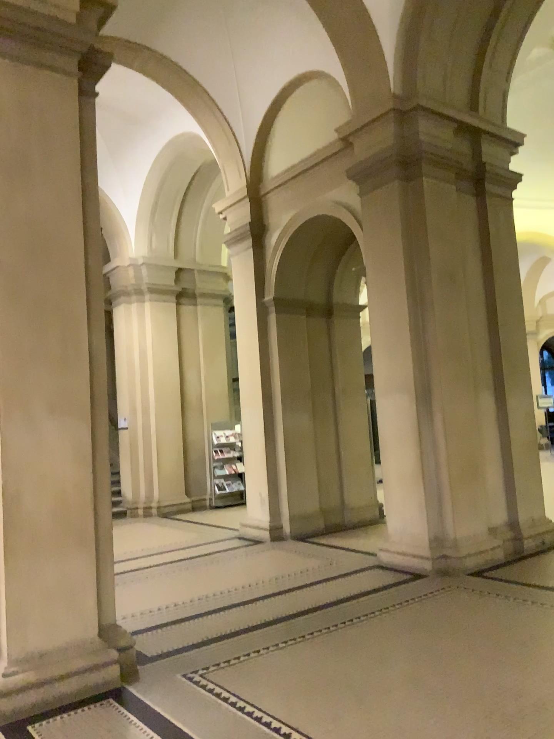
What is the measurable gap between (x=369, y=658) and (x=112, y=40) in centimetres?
452

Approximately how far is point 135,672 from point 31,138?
3.43m

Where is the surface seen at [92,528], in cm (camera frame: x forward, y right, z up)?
(394, -118, -107)

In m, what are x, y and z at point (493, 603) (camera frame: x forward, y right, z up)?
(4.77, 1.69, -1.88)

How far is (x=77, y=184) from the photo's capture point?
4031mm

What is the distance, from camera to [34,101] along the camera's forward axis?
3.93 meters

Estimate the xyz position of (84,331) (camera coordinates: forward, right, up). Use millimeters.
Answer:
(3934, -1231, 189)

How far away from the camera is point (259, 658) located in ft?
12.9

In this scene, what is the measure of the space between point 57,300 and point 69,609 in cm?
189

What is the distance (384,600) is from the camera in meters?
4.96

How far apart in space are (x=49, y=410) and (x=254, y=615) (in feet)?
7.61

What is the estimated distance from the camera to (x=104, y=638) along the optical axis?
385 centimetres

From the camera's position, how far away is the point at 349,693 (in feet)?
11.1

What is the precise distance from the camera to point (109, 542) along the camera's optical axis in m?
4.12

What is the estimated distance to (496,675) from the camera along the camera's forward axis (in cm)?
349

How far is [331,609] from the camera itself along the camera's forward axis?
484 centimetres
